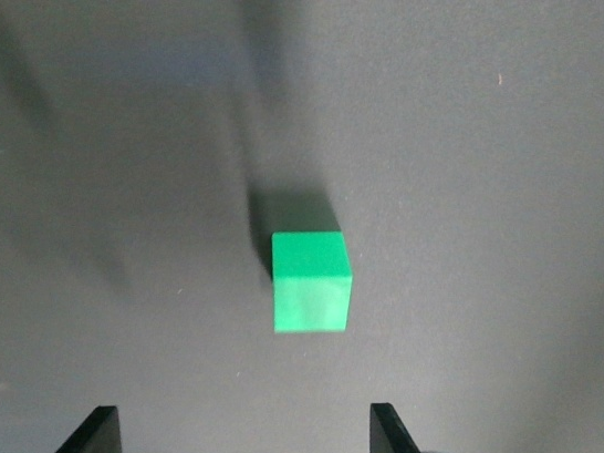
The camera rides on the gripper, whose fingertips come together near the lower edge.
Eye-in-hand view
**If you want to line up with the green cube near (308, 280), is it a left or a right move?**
right

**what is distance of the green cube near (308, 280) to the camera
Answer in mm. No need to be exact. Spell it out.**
one hundred ninety-one millimetres

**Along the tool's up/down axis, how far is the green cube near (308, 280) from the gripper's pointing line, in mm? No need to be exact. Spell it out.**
fifty-five millimetres up

